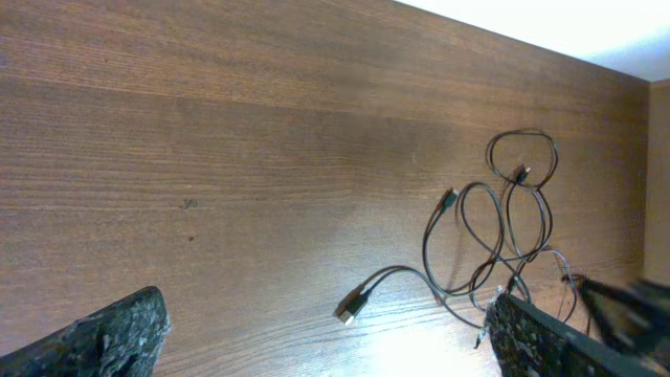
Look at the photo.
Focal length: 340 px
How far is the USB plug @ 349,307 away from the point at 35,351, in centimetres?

37.0

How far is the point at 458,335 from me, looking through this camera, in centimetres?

49.8

